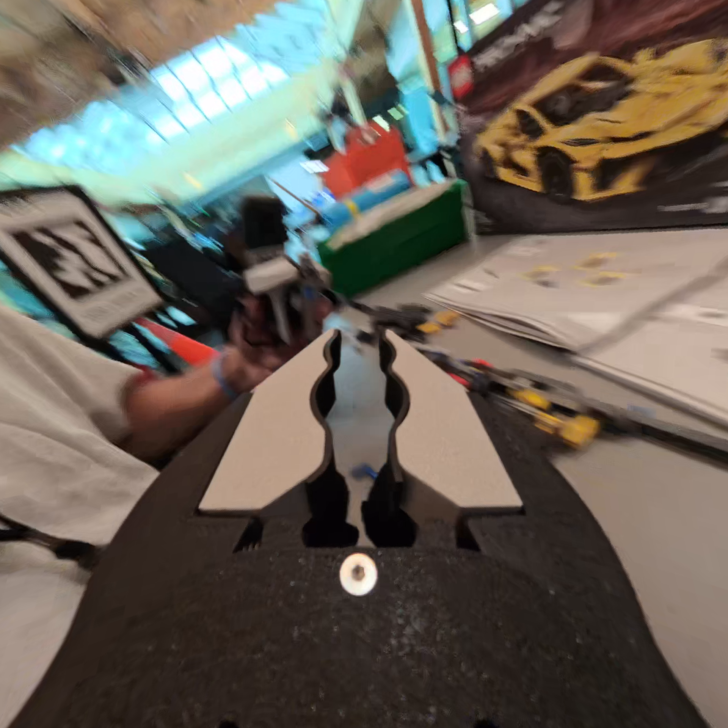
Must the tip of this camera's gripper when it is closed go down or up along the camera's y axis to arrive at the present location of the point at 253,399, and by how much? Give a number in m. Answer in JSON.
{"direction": "down", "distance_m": 0.026}

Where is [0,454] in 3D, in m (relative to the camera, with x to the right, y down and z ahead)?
(-0.271, 0.068, 0.228)

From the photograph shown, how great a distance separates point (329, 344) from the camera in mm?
121

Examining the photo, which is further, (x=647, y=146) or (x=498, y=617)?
(x=647, y=146)

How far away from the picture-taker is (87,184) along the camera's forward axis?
479.4cm

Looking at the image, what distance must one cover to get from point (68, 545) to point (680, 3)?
2.069ft

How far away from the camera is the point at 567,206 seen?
1.358ft

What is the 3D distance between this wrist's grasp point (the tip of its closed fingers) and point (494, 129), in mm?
472

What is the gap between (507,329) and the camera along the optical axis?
0.312m

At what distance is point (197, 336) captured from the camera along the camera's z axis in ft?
10.027

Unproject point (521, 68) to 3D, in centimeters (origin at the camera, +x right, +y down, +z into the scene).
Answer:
(19.2, -36.0, 37.2)

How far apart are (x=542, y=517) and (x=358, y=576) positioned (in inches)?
1.51

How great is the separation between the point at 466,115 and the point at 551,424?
496 mm

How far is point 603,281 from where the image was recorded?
0.297 metres

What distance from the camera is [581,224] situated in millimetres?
412

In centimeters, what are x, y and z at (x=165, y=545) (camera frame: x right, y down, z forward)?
(-3.7, 3.4, 5.7)

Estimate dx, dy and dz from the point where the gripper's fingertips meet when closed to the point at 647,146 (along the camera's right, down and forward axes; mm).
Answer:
(293, -209, 163)

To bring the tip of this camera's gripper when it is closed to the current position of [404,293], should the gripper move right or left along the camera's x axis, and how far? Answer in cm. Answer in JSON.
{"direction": "right", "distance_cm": 6.9}

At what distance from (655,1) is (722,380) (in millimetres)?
334

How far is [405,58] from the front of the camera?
4.949 m

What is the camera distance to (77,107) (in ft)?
12.118

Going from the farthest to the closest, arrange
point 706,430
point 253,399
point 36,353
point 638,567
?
point 36,353 > point 706,430 > point 638,567 > point 253,399

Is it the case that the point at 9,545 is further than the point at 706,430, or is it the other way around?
the point at 9,545

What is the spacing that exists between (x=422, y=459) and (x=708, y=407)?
21.0 cm

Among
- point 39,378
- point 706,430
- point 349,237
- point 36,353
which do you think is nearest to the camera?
point 706,430

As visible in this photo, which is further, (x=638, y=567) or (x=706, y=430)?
(x=706, y=430)

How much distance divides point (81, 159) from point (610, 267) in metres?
6.691
